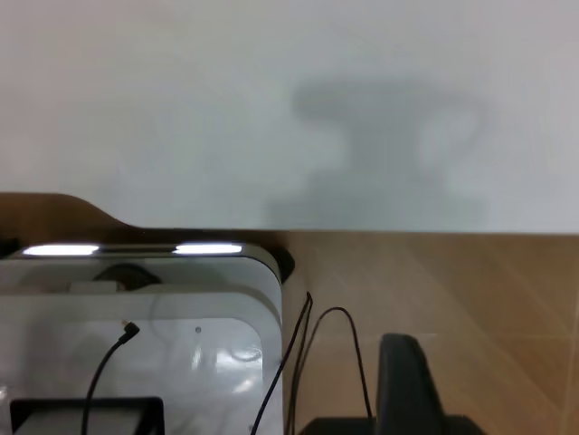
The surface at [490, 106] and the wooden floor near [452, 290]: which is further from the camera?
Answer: wooden floor near [452, 290]
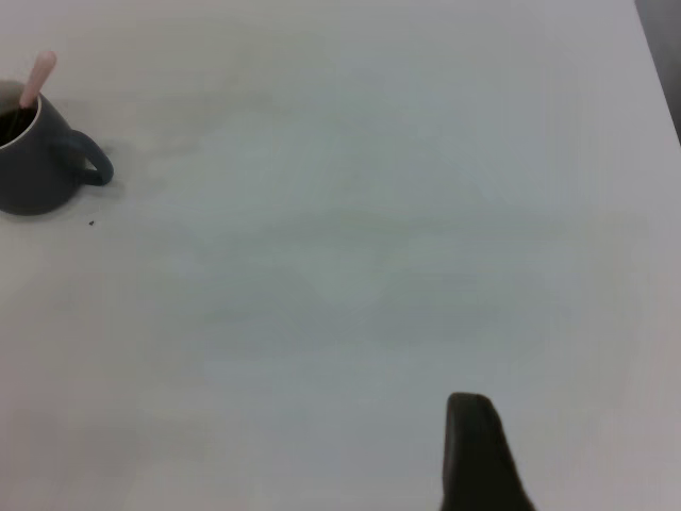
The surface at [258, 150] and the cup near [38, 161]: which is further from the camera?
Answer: surface at [258, 150]
